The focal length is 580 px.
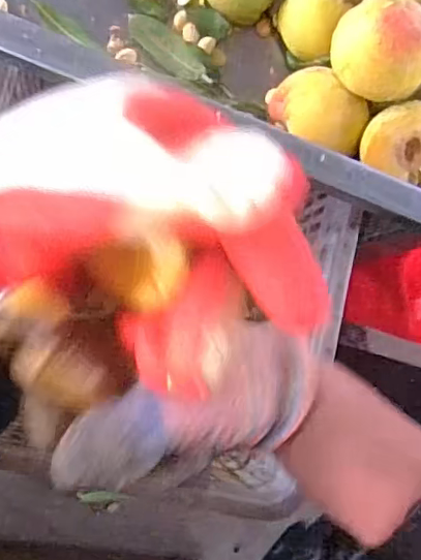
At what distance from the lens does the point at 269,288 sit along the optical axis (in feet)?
0.691

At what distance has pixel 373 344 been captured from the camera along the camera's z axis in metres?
0.947

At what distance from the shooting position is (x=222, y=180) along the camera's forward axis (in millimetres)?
186

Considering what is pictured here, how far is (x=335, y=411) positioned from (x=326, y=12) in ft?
0.834

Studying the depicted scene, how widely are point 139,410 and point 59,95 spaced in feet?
0.405

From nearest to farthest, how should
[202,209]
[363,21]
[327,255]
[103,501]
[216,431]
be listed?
[202,209] → [216,431] → [363,21] → [327,255] → [103,501]

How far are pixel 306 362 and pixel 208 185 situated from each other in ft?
0.373

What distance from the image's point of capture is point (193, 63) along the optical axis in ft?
1.243

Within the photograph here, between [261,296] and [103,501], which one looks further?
[103,501]

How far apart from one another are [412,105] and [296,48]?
0.087 meters

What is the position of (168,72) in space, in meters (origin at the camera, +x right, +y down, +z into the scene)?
(-0.028, -0.135, 0.376)

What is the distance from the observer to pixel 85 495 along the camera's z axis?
2.376 feet

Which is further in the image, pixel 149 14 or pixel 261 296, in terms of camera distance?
pixel 149 14

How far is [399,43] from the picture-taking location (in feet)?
1.137

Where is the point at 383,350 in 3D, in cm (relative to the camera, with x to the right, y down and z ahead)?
(28.1, 11.6, 94.3)

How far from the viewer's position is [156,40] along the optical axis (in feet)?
1.240

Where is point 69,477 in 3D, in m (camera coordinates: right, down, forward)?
(-0.055, 0.078, 0.223)

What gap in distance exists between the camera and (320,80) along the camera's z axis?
0.369 meters

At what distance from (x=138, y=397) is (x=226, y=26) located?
0.270 m

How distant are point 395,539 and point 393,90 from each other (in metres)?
0.257

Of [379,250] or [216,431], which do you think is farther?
[379,250]

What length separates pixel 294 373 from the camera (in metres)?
0.261

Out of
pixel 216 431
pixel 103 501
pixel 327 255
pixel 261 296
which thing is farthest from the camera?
pixel 103 501
